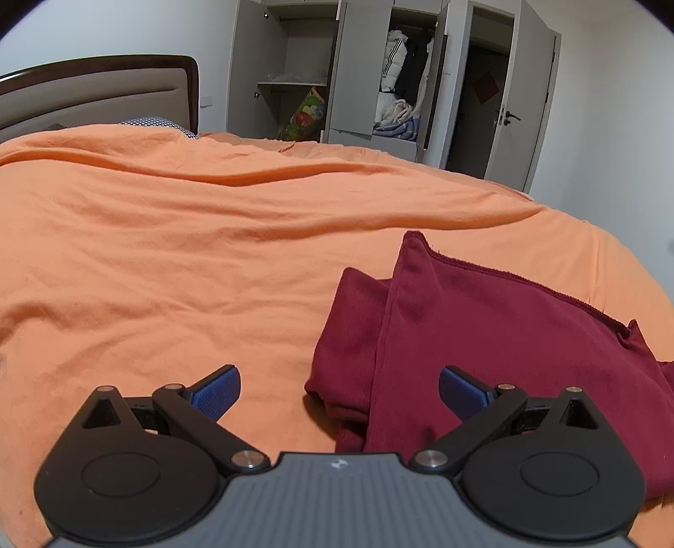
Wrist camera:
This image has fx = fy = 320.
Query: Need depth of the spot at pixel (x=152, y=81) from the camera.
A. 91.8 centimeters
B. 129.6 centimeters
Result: B
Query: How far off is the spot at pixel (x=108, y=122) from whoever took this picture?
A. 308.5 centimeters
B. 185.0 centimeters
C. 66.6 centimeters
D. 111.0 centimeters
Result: D
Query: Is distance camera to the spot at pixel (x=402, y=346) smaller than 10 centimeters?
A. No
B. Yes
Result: A
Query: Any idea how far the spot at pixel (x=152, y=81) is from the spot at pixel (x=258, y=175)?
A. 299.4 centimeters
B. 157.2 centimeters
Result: B
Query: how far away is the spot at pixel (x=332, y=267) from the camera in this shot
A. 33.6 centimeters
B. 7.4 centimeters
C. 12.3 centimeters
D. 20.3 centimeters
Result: A
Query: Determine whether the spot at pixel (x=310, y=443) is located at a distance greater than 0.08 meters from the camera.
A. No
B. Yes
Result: B
